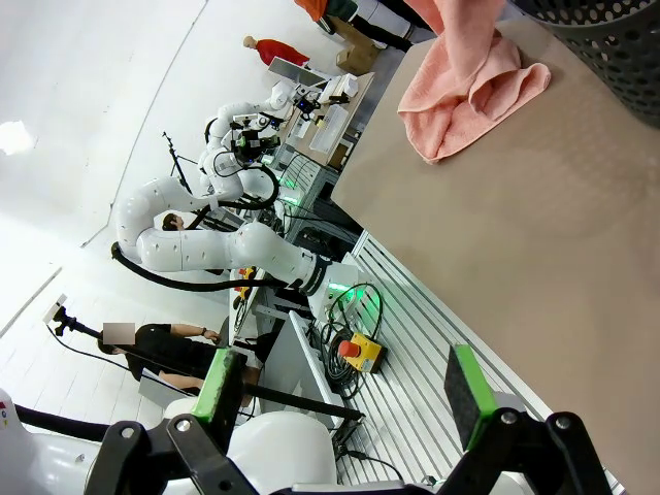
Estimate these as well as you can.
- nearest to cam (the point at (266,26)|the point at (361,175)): the point at (361,175)
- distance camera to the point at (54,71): 3.3 metres
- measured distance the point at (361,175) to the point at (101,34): 4.4 metres
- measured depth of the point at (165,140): 4.2 metres
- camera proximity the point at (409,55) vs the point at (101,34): the point at (409,55)
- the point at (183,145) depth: 4.3 metres
